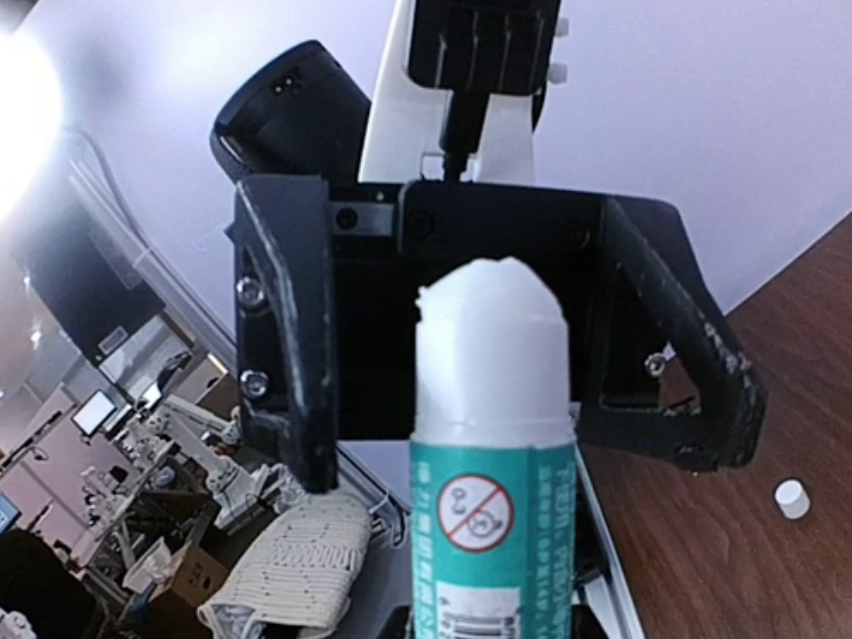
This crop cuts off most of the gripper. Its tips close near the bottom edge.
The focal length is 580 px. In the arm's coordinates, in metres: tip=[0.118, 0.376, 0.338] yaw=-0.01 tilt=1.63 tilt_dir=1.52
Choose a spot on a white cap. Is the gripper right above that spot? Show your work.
White cap: pixel (493, 328)
Where the gripper would land: below the image
Error right in the image ≈ 0.036 m
Error up in the image ≈ -0.003 m
Image right, in the arm's axes = (cos(yaw), sin(yaw)) = (cos(-0.01), sin(-0.01)) = (1.000, -0.010)
Image up, in the arm's axes = (-sin(yaw), cos(yaw)) = (0.010, 1.000)
Move = error right · image right + error up · image up = 0.036 · (1.000, -0.010) + (-0.003) · (0.010, 1.000) = (0.036, -0.003) m
Goal = tip + move = (0.118, 0.376) + (0.036, -0.003) = (0.154, 0.373) m
Length of the move = √(0.036² + (-0.003)²) = 0.036 m
Lined up (within 0.02 m)? 0.036 ≥ 0.02, so no
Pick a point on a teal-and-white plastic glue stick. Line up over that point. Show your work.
Teal-and-white plastic glue stick: pixel (493, 444)
Where the gripper would land: below the image
Error right in the image ≈ 0.029 m
Error up in the image ≈ -0.010 m (as if seen from straight overhead; perspective puts the point's pixel above the landing spot)
Image right, in the arm's axes = (cos(yaw), sin(yaw)) = (cos(-0.01), sin(-0.01)) = (1.000, -0.010)
Image up, in the arm's axes = (-sin(yaw), cos(yaw)) = (0.010, 1.000)
Move = error right · image right + error up · image up = 0.029 · (1.000, -0.010) + (-0.010) · (0.010, 1.000) = (0.029, -0.010) m
Goal = tip + move = (0.118, 0.376) + (0.029, -0.010) = (0.147, 0.366) m
Length of the move = √(0.029² + (-0.010)²) = 0.031 m
Lined up already (within 0.02 m)? 0.031 ≥ 0.02, so no
